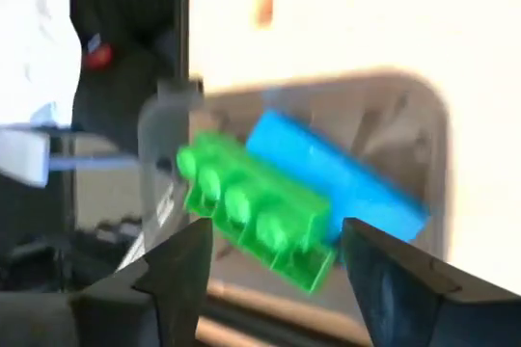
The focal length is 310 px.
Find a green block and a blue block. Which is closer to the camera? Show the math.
Green block: at (268, 213), depth ≈ 19.6 cm
Blue block: at (283, 144), depth ≈ 21.7 cm
Comparison: 19.6 < 21.7
Closer: green block
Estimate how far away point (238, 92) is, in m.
0.279
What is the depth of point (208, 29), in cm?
29.1
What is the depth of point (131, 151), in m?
0.678
